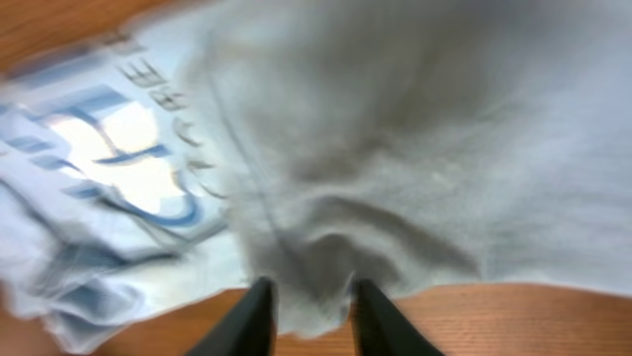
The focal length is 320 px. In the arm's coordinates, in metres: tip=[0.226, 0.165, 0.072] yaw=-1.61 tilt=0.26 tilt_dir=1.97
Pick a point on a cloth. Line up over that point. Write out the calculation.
Cloth: at (119, 251)
Going straight down, the gripper lands at: (347, 177)
Error right in the image ≈ -0.163 m
Error up in the image ≈ -0.088 m
Image right, in the arm's axes = (cos(yaw), sin(yaw)) = (cos(-1.61), sin(-1.61)) = (-0.039, -0.999)
Image up, in the arm's axes = (-sin(yaw), cos(yaw)) = (0.999, -0.039)
Move = error right · image right + error up · image up = -0.163 · (-0.039, -0.999) + (-0.088) · (0.999, -0.039) = (-0.082, 0.166) m
Goal = tip + move = (0.226, 0.165) + (-0.082, 0.166) = (0.144, 0.331) m
Length of the move = √((-0.082)² + 0.166²) = 0.185 m
Lined up before moving (within 0.02 m)? 0.185 ≥ 0.02, so no
